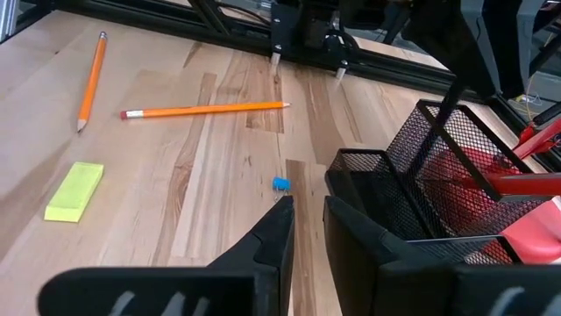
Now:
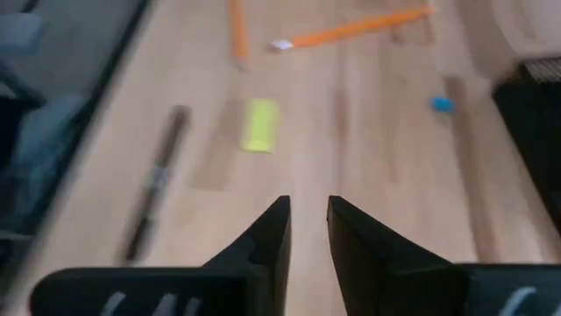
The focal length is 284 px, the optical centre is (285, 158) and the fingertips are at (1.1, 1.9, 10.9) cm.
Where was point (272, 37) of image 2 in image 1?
[125, 105]
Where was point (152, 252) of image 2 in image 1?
out of view
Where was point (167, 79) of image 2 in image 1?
out of view
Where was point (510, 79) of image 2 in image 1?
[333, 165]
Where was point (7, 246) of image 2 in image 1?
out of view
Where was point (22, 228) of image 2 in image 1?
out of view
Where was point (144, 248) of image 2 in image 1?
out of view
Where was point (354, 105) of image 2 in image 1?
[196, 178]
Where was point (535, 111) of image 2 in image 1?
[350, 193]
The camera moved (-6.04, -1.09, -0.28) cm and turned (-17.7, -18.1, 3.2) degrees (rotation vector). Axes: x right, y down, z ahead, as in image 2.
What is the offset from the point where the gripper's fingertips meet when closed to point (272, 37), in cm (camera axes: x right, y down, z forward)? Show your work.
In image 1: (125, 105)
Lens distortion: small
Corrected for the turn = (125, 105) rotated by (17.7, 18.1, -3.2) degrees = (214, 25)
Disparity in x = 214 - 272 = -58 px
Pixels from centre = 214 - 285 = -71 px
Depth = (focal length * move right - pixels from centre * move ahead) / disparity = (284 * (-6.04) - (-71) * (-0.28)) / (-58) = (-1715.36 - 19.88) / (-58) = -1735.24 / (-58) = 29.9 cm
Right of the camera = (x - centre x) * depth / focal length = (272 - 285) * 29.9 / 284 = -1.4 cm
Down from the camera = (y - centre y) * depth / focal length = (37 - 158) * 29.9 / 284 = -12.7 cm
From the fingertips = (right, down, depth) - fingertips = (-1.4, -12.7, 29.9) - (1.1, 1.9, 10.9) = (-2.5, -14.6, 19.0) cm
Between the fingers? no
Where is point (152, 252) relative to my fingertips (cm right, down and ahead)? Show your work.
In image 1: out of view, so can't triangulate
Depth ≈ 20.3 cm
Right of the camera = (x - centre x) * depth / focal length = (152 - 285) * 20.3 / 284 = -9.5 cm
Down from the camera = (y - centre y) * depth / focal length = (252 - 158) * 20.3 / 284 = 6.7 cm
From the fingertips = (right, down, depth) - fingertips = (-9.5, 6.7, 20.3) - (1.1, 1.9, 10.9) = (-10.6, 4.8, 9.4) cm
Between the fingers? no
